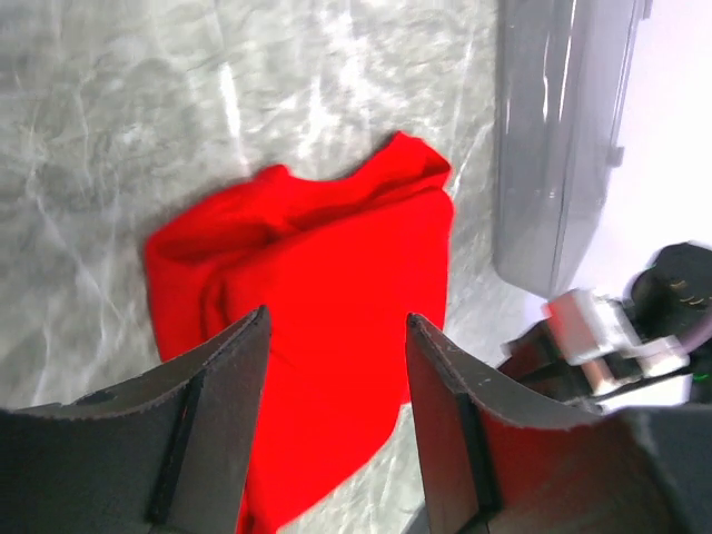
If the gripper moves 5cm in the direction it points, is it still short of the red cloth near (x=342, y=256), or not?
yes
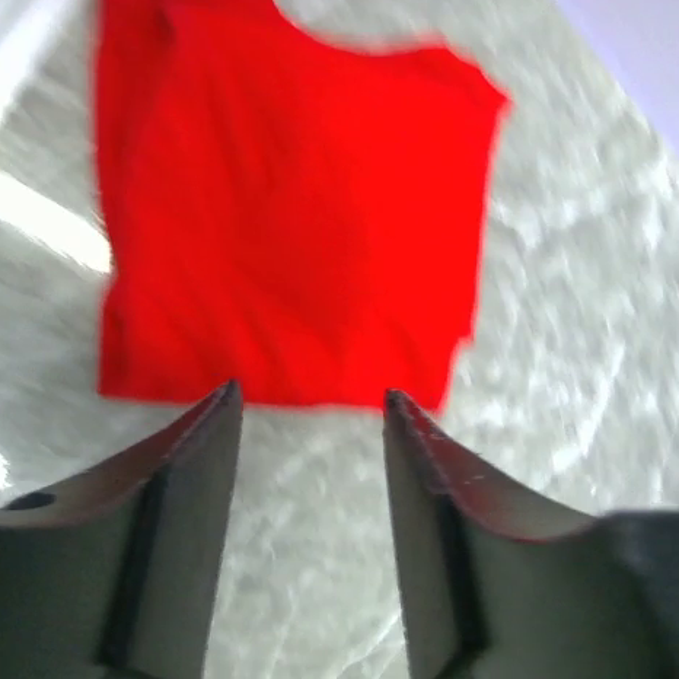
If the gripper moves 9.7cm in the direction it points, is it still short of the red cloth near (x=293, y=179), or not?
yes
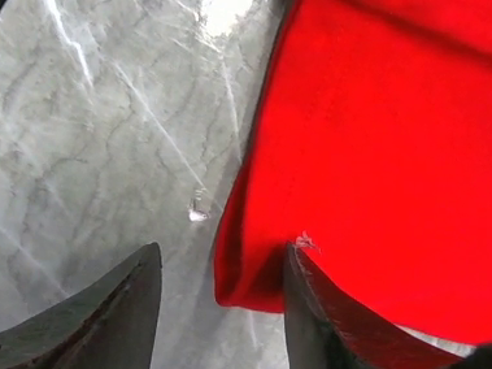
If the gripper moves 7.1cm in the direction it points, is it still short of the red cloth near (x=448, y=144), or not?
no
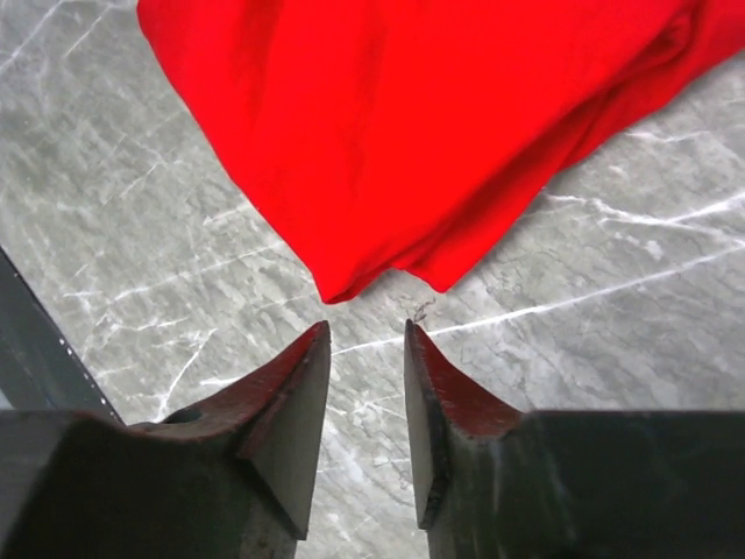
If the gripper moves 6.8cm in the direction it points, is it still short of the red cloth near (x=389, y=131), or not?
yes
